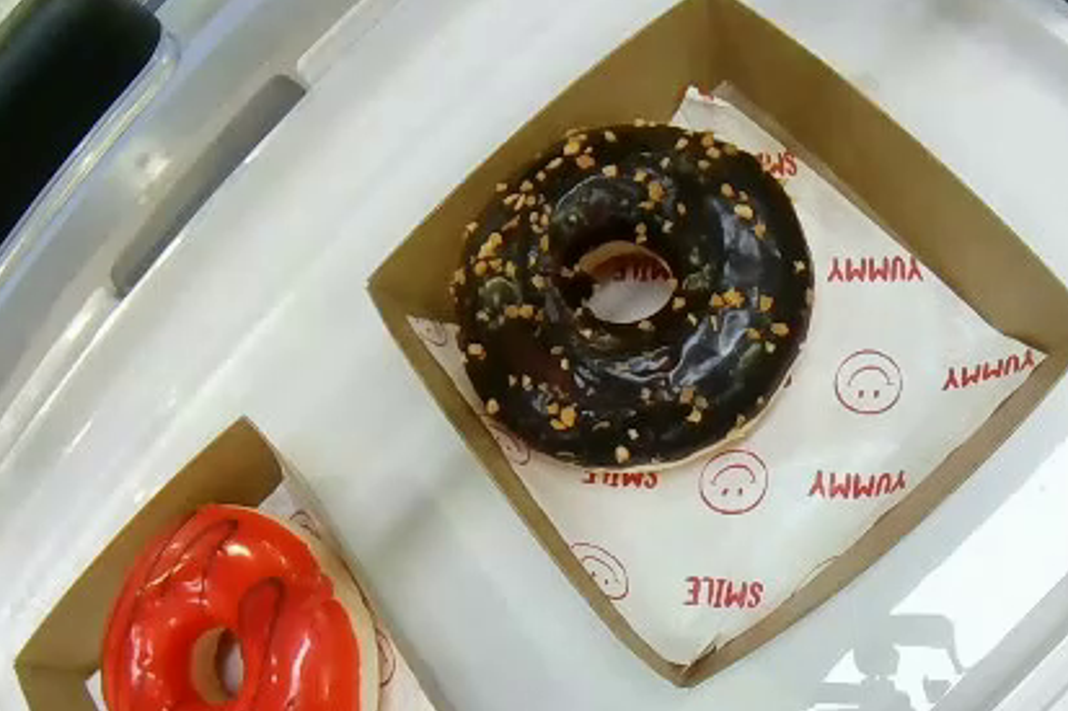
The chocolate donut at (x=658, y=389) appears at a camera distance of 219 mm.
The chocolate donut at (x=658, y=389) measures 89 mm across.
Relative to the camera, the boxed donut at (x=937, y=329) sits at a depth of 228 mm.
